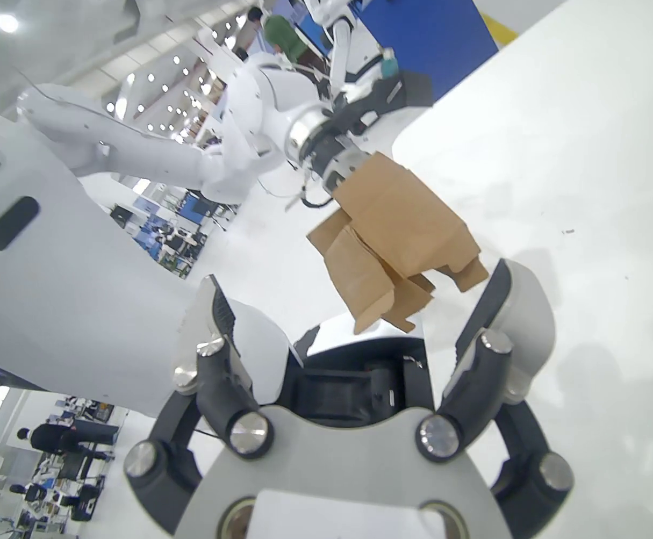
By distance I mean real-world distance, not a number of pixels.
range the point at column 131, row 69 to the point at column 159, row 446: 7.11 m
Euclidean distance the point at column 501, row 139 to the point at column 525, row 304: 0.46 m
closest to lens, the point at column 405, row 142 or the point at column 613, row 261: The point at column 613, row 261
